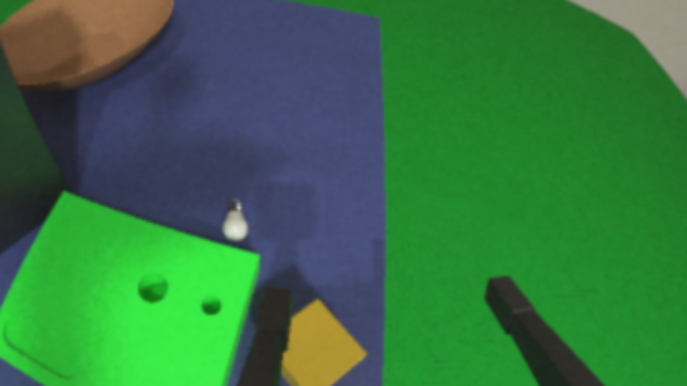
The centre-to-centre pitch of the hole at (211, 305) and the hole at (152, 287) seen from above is 4 centimetres.
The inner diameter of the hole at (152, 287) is 2 centimetres.
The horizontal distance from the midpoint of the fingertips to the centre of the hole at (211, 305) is 9 centimetres.
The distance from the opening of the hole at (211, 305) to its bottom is 2 centimetres.
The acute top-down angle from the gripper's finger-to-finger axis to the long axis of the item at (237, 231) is 83 deg.
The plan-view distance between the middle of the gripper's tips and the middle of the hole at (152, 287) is 13 centimetres.
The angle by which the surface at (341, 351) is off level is 0 deg.
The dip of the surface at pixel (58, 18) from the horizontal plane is 41 deg.
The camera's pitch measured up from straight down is 37 deg.
